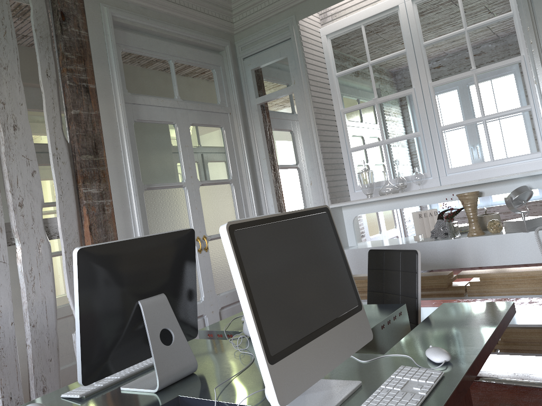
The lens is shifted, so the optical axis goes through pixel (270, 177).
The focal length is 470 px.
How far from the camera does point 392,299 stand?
2472mm

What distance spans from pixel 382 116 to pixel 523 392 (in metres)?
2.05

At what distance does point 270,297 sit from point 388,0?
3.08 m

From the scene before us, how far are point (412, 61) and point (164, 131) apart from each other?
6.16 feet

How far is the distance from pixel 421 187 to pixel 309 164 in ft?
2.79

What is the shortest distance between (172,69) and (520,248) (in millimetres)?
2617

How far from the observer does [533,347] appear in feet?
9.08

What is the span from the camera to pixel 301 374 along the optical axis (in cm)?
109

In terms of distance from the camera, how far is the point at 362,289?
11.1 ft

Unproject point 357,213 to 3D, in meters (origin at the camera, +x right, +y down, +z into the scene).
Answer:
(0.67, 0.29, 3.63)

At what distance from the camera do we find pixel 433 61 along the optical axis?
341 centimetres

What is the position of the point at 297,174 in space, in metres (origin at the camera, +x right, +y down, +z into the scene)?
(0.25, -0.03, 4.56)

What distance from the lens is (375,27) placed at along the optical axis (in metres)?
3.66

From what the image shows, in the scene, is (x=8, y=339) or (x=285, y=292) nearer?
(x=285, y=292)

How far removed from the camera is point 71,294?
2.54 metres

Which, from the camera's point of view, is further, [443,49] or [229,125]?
[229,125]

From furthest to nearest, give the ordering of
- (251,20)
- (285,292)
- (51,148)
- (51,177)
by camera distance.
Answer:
(51,177) > (251,20) > (51,148) > (285,292)

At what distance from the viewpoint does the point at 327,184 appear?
356cm

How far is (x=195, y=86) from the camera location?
3639 mm

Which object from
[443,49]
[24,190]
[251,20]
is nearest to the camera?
[24,190]

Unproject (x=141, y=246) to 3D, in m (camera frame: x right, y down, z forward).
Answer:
(-0.43, 0.23, 1.56)

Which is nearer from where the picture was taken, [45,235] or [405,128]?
[45,235]

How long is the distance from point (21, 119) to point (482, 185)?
281cm
